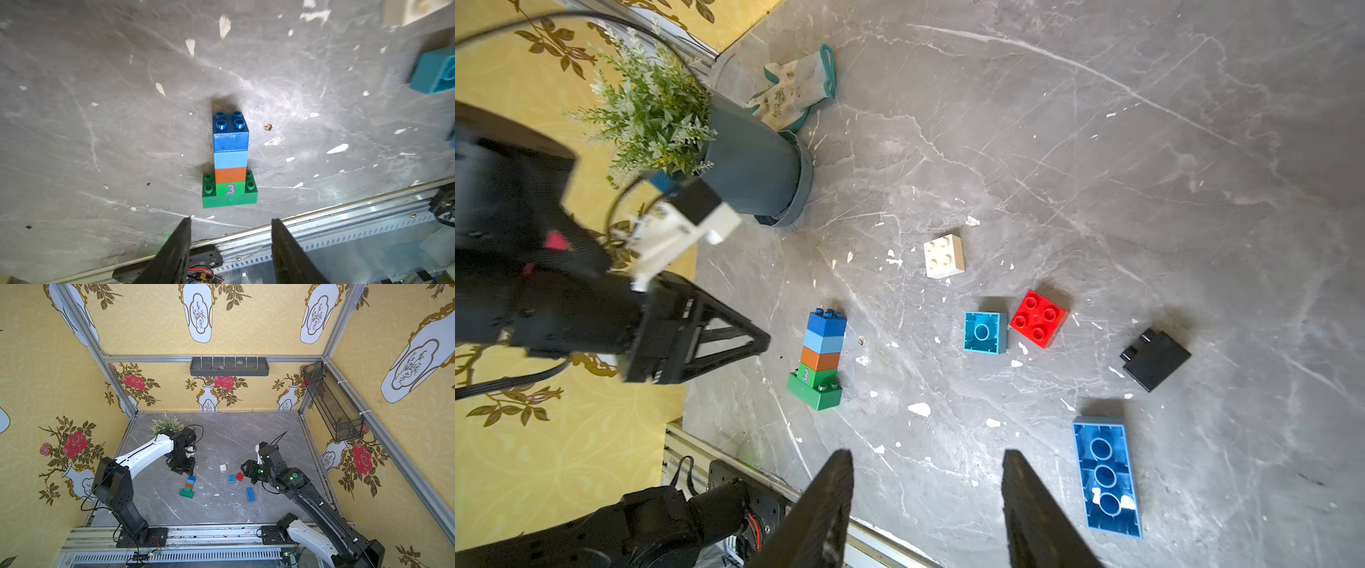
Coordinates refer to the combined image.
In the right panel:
Query: Compute the depth of the work glove at 794,93 in camera coordinates. A rough figure will do.
Result: About 47 cm from the camera.
Query: Compute the depth of pixel 776,523 in camera coordinates. A rough figure will do.
Result: About 41 cm from the camera.
Query: Compute the depth of pixel 1213,52 in camera coordinates. A rough figure will do.
Result: About 22 cm from the camera.
Query: Compute the depth of pixel 983,283 in camera coordinates. A rough figure will do.
Result: About 30 cm from the camera.
Query: Compute the depth of pixel 1045,384 in camera coordinates. A rough figure will do.
Result: About 26 cm from the camera.
Query: Compute the depth of pixel 674,340 in camera coordinates. A rough figure will do.
Result: About 24 cm from the camera.
